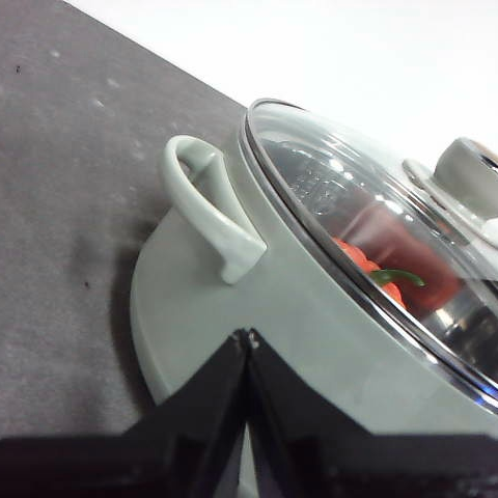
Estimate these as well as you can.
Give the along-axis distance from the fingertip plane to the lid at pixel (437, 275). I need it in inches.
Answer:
Roughly 6.5 inches ahead of the tips.
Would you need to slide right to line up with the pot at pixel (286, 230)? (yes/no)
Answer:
yes
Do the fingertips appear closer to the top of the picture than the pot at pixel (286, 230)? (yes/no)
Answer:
No.
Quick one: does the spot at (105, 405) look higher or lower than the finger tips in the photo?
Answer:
The spot at (105, 405) is lower in the photo.
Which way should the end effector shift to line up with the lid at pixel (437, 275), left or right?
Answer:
For the lid at pixel (437, 275), it's right.
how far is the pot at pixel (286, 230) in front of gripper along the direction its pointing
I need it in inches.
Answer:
About 2.5 inches, forward only.
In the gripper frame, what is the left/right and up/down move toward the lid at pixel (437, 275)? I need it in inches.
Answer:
Move the gripper 4.9 inches right and 2.0 inches down.
